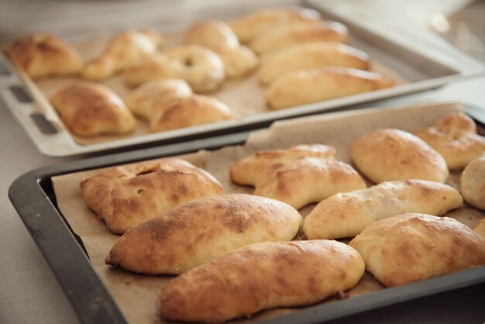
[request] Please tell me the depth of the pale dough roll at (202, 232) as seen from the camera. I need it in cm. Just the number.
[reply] 69.1
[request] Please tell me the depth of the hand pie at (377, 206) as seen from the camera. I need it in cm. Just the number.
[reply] 73.7
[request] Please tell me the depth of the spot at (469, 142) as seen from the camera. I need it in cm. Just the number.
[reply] 83.3
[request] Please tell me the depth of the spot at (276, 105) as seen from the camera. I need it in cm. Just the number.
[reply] 97.1
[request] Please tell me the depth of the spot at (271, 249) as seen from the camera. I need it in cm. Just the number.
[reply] 66.4
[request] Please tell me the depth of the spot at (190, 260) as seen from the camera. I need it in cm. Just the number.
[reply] 68.2
